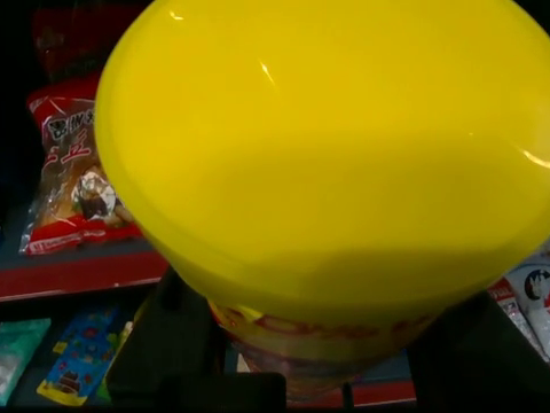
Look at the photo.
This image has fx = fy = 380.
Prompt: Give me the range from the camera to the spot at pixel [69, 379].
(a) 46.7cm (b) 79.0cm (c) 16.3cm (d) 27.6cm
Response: b

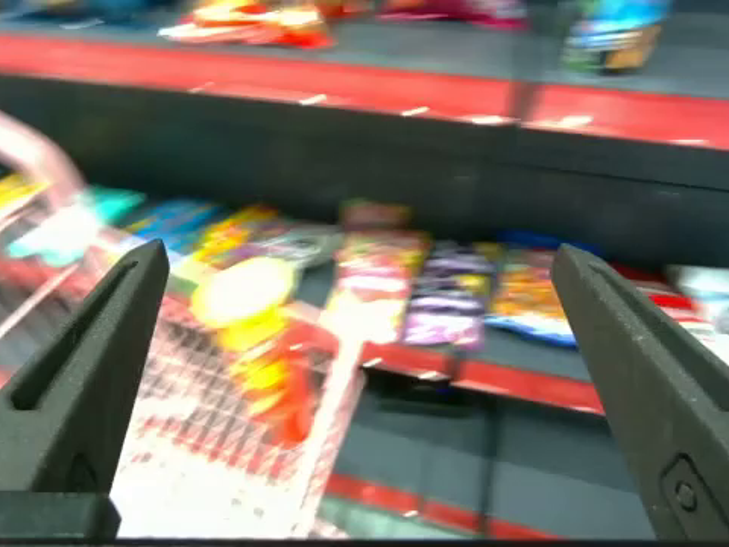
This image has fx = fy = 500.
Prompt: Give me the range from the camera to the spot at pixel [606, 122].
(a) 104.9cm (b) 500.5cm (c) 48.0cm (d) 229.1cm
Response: c

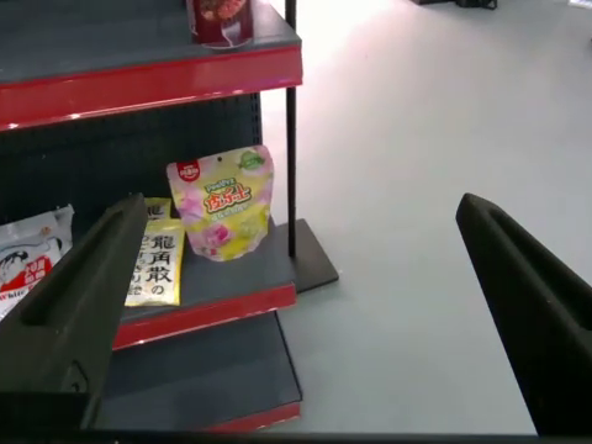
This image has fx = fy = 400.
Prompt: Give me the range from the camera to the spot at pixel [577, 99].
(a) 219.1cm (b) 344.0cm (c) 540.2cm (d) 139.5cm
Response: a

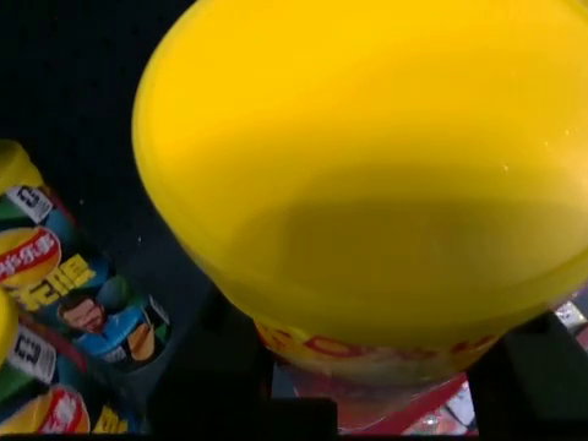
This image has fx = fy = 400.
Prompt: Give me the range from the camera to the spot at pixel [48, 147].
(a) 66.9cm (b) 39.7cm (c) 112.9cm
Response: b

